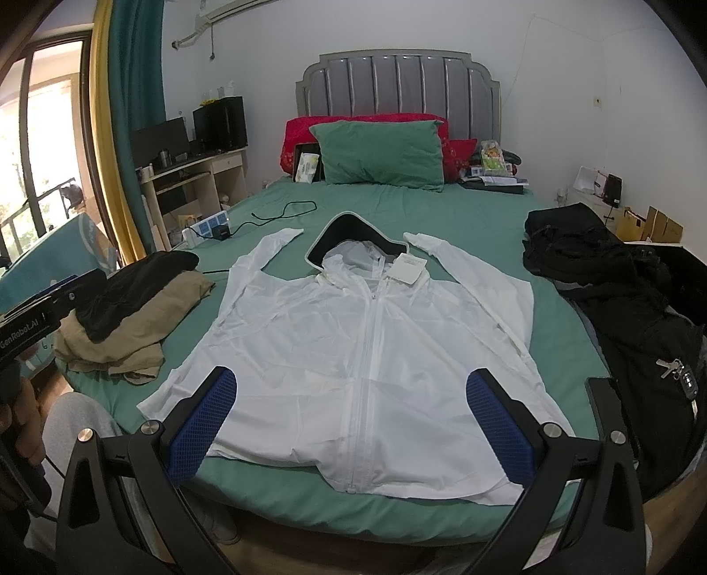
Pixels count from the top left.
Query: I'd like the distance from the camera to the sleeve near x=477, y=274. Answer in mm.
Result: 548
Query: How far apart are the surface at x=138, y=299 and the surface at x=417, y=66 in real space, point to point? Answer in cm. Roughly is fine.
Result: 198
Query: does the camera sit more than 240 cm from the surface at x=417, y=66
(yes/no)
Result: no
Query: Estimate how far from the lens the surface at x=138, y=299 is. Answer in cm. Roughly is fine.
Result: 43
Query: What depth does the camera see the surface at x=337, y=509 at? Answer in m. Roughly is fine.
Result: 0.22
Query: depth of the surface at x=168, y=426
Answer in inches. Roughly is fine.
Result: 3
